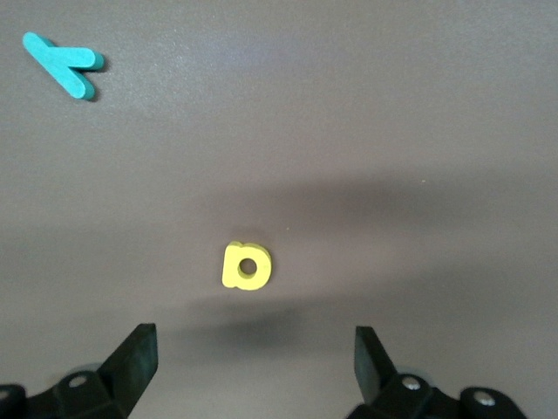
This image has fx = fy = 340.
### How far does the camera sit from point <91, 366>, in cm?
Approx. 19.8 centimeters

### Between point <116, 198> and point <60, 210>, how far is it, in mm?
Approx. 31 millimeters

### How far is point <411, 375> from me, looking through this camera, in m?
Approx. 0.107 meters

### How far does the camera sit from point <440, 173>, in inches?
Approx. 6.9 inches

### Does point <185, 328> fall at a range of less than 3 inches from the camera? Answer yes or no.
No

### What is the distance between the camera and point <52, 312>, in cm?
Approx. 19.1 centimeters

